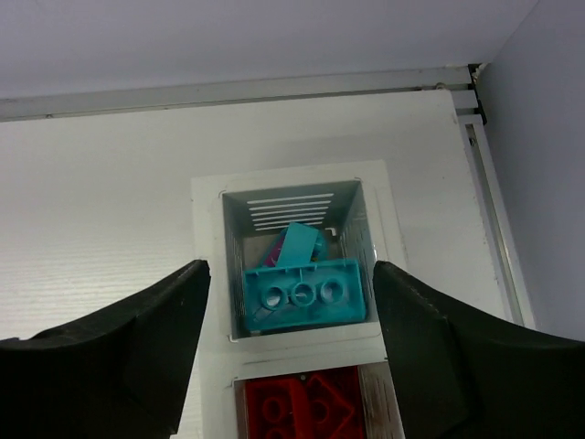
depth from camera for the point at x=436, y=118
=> approximately 348 millimetres
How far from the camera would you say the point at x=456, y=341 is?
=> approximately 73 millimetres
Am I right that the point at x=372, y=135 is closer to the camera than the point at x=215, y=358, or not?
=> no
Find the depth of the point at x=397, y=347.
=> approximately 115 millimetres
